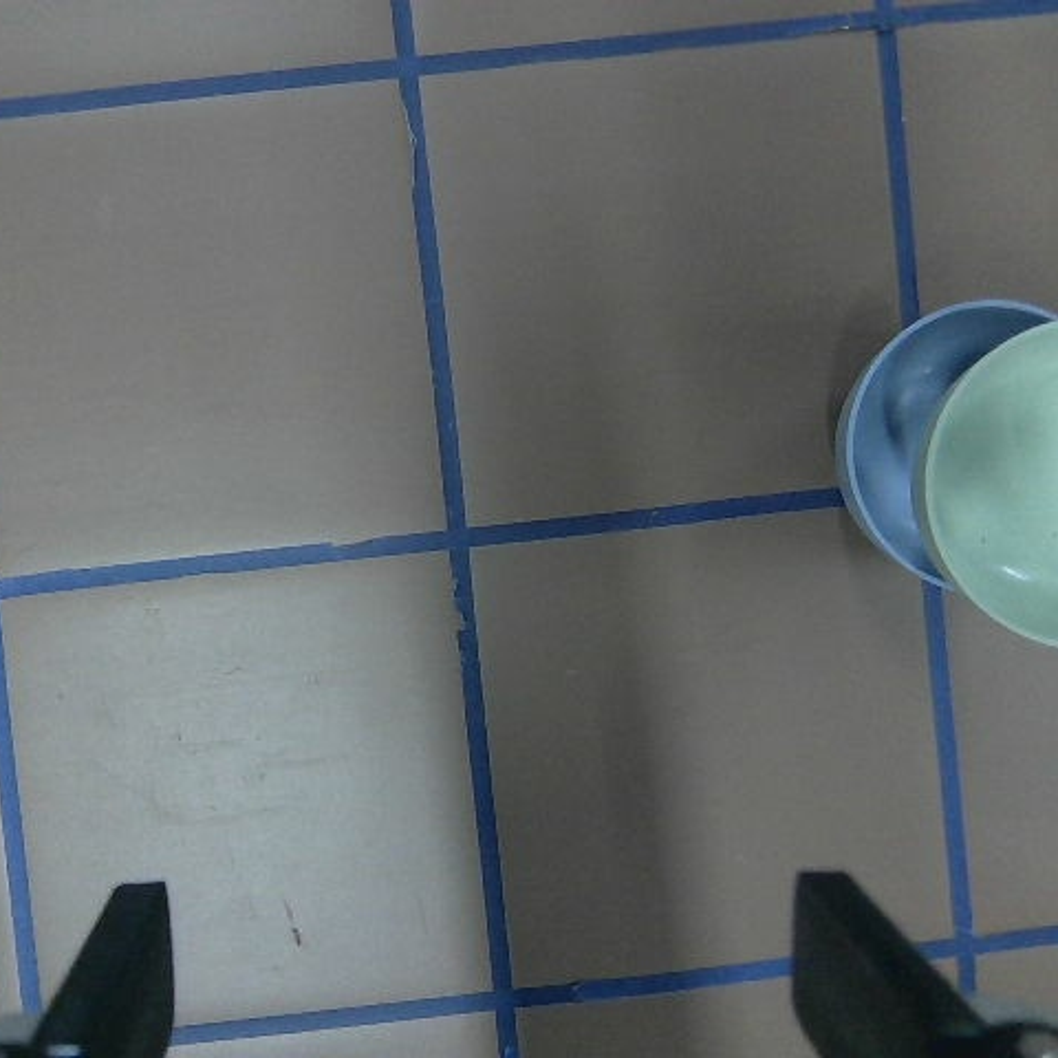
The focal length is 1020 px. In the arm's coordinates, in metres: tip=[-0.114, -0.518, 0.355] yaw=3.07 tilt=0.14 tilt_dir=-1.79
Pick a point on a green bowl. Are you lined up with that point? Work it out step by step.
Green bowl: at (1003, 483)
Where the gripper would land: (413, 661)
Offset right in the picture ~ 0.290 m
Offset up in the picture ~ 0.083 m
Picture right, in the arm's axes = (cos(yaw), sin(yaw)) = (cos(3.07), sin(3.07)) = (-0.997, 0.072)
Picture up, in the arm's axes = (-sin(yaw), cos(yaw)) = (-0.072, -0.997)
Move = offset right * picture right + offset up * picture up = 0.290 * (-0.997, 0.072) + 0.083 * (-0.072, -0.997) = (-0.295, -0.062) m
Goal = tip + move = (-0.114, -0.518) + (-0.295, -0.062) = (-0.409, -0.580) m
Length of the move = sqrt((-0.295)**2 + (-0.062)**2) = 0.301 m
Lined up (within 0.02 m)? 0.301 >= 0.02, so no
